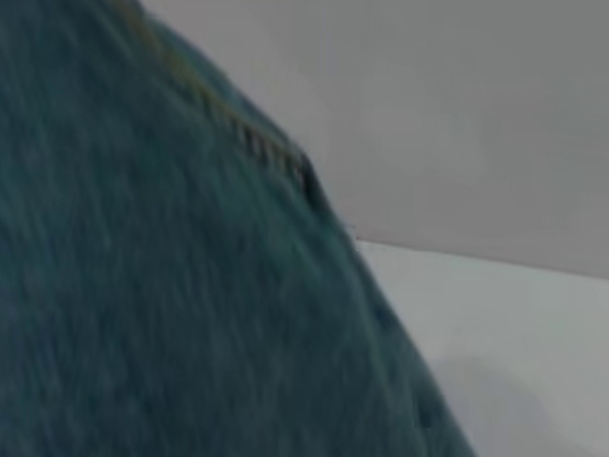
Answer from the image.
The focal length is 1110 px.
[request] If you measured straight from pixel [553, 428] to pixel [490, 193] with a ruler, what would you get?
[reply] ~113 mm
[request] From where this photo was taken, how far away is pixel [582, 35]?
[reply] ~368 mm
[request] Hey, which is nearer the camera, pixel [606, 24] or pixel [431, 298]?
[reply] pixel [606, 24]
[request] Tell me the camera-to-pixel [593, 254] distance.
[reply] ~422 mm
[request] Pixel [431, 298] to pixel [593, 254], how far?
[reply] ~72 mm
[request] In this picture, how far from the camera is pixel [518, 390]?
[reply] ~387 mm
